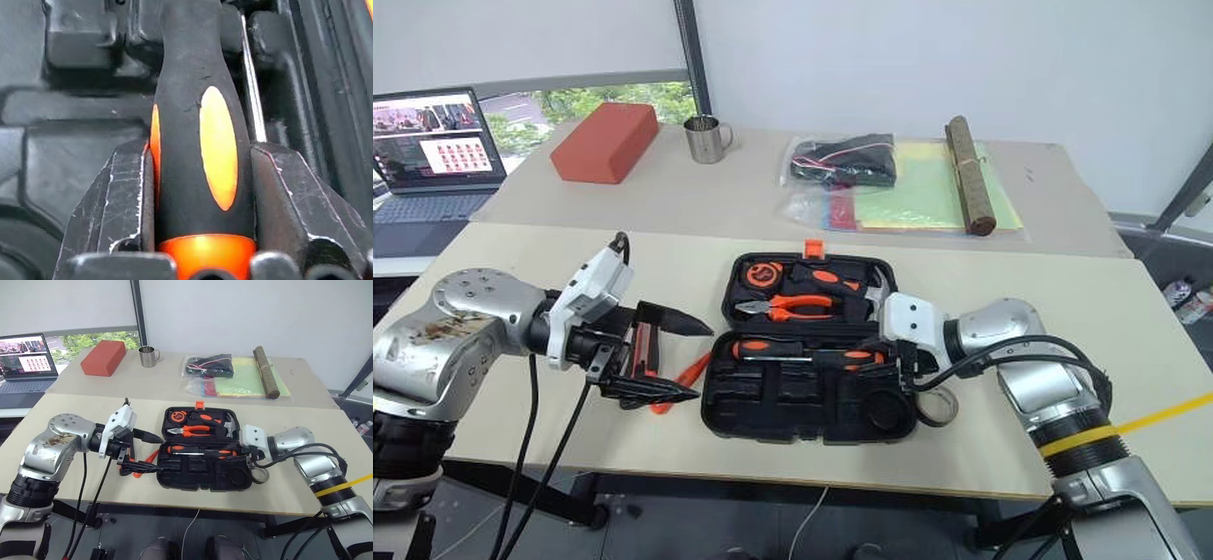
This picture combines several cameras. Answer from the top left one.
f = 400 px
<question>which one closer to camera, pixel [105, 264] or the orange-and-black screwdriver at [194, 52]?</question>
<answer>It looks like pixel [105, 264] is nearer.</answer>
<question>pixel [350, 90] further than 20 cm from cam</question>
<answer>Nope.</answer>
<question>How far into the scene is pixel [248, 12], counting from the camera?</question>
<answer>The depth is 14.5 cm.</answer>
